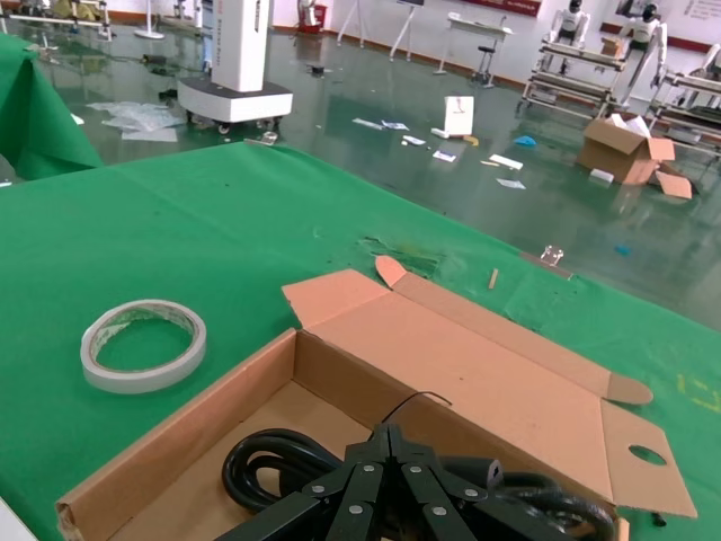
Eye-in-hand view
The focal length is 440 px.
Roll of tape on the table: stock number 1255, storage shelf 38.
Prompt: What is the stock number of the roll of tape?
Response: The roll of tape has stock number 1255.

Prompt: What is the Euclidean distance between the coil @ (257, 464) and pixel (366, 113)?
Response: 4.20 m.

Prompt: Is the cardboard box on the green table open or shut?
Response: Wide open

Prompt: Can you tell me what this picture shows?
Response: A black gripper reaches over a cardboard box holding black cables on a green-covered table, next to a roll of tape, with a littered green floor and humanoid robots on stands in the background.

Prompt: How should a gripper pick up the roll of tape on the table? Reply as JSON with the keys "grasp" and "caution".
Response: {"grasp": "pinch the ring wall with one finger inside the hole and one outside", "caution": "use gentle force so the ring is not squashed"}

